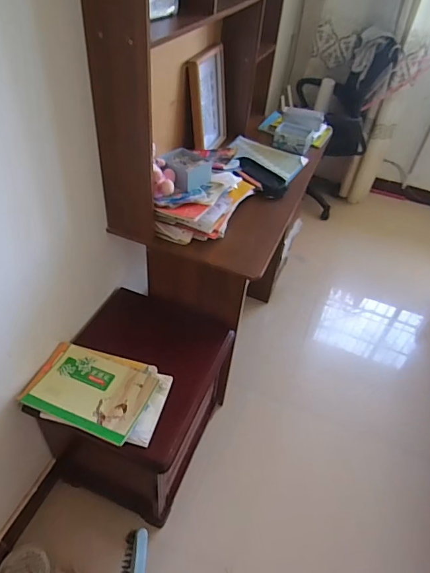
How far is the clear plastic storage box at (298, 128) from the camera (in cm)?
156.4
